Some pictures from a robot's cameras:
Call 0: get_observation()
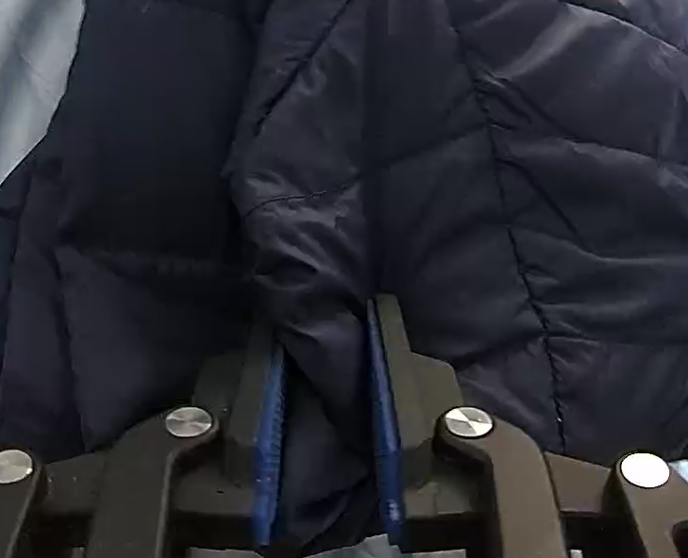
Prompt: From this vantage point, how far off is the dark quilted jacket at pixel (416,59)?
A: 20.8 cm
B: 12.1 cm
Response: B

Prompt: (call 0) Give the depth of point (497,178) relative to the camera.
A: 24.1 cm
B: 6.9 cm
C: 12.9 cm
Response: C

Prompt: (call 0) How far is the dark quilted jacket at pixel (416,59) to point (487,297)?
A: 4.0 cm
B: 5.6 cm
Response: B

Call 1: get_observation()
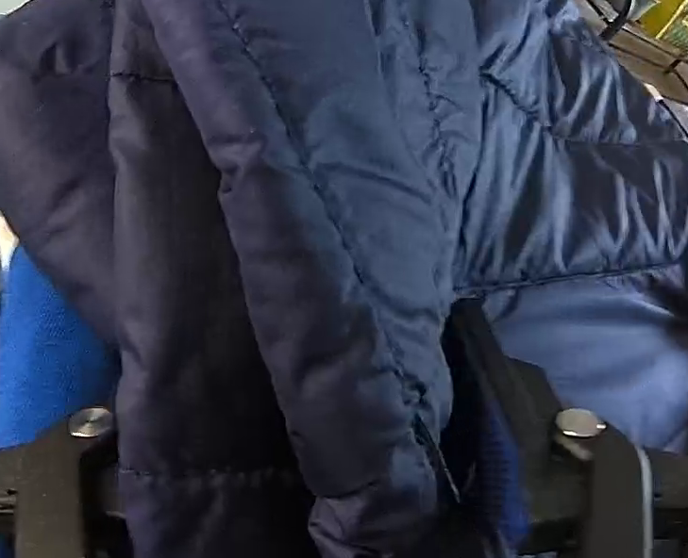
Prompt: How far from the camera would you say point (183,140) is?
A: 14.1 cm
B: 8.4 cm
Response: B

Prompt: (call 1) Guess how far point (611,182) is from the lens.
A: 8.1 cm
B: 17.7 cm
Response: B

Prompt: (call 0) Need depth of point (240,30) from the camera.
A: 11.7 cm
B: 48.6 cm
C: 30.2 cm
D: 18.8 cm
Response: A

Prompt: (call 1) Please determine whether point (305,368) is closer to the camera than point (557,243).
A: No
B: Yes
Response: B

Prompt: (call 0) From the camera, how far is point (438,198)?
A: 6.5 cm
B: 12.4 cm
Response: B

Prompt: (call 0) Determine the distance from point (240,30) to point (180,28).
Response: 1.3 cm

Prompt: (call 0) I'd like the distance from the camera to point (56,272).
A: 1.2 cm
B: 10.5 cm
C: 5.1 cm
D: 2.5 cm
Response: B

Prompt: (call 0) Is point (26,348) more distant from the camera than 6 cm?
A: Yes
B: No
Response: A

